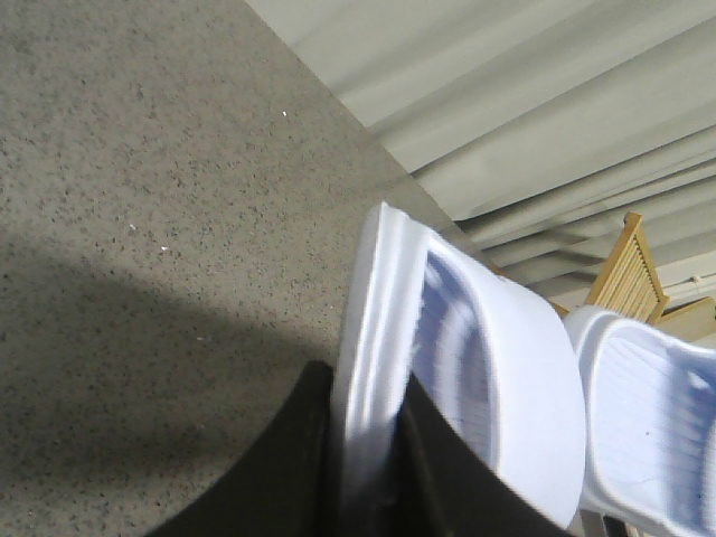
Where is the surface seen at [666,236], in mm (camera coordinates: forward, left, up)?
(1074, -593, 18)

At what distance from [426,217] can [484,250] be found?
0.283 m

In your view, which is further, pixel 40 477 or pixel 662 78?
pixel 662 78

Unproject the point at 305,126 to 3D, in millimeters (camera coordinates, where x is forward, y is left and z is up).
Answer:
(575, 55, 124)

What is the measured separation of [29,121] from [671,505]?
35.3cm

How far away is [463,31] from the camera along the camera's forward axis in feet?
2.040

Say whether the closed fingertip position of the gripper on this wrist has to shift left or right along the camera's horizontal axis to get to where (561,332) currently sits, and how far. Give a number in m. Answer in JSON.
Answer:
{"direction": "right", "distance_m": 0.066}

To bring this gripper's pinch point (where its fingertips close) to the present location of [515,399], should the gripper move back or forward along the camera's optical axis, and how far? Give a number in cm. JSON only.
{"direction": "forward", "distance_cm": 3.3}

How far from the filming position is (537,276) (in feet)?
3.845

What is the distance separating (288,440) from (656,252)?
1205mm

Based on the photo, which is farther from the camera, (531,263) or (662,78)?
(531,263)

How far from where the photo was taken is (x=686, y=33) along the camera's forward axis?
2.192 ft

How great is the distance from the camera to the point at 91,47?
347mm

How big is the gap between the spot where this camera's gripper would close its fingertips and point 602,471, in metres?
0.139

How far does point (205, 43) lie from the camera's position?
0.460m

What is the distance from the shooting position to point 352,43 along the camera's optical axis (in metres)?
0.630

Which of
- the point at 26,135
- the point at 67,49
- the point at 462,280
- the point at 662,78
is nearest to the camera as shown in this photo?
the point at 462,280

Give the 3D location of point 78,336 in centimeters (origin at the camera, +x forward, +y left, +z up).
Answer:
(27.7, 14.0, -4.5)

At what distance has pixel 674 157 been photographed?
0.865m

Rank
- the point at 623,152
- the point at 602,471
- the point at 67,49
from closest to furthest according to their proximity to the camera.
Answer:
the point at 602,471
the point at 67,49
the point at 623,152

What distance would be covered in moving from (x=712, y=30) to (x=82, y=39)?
0.684 meters

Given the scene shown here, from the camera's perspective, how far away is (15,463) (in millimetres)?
233

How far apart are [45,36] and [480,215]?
0.769 meters

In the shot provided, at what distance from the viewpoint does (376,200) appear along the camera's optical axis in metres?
0.681

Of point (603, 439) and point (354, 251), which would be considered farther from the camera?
point (354, 251)

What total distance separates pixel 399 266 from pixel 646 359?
0.183 metres

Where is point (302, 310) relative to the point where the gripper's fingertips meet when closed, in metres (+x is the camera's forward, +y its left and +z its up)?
(0.343, 0.046, -0.021)
